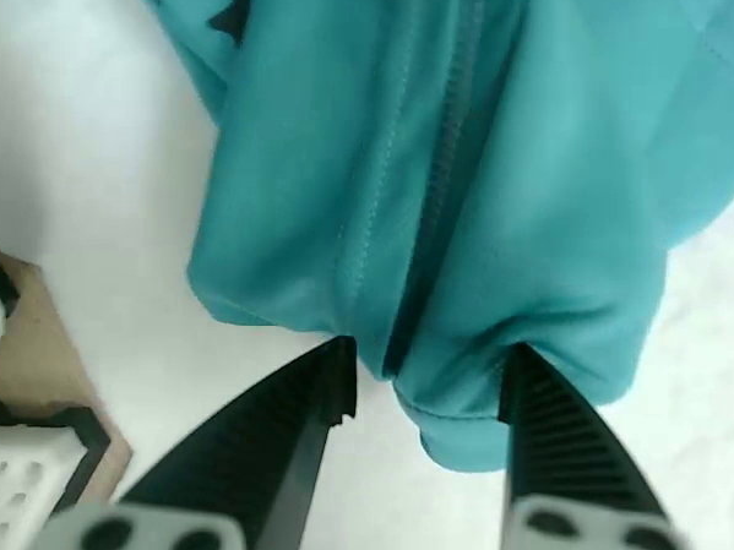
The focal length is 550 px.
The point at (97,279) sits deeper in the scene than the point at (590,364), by 3.3 centimeters.
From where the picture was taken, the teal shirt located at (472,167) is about 14.2 centimeters away.
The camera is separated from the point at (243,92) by 14.9 centimeters.
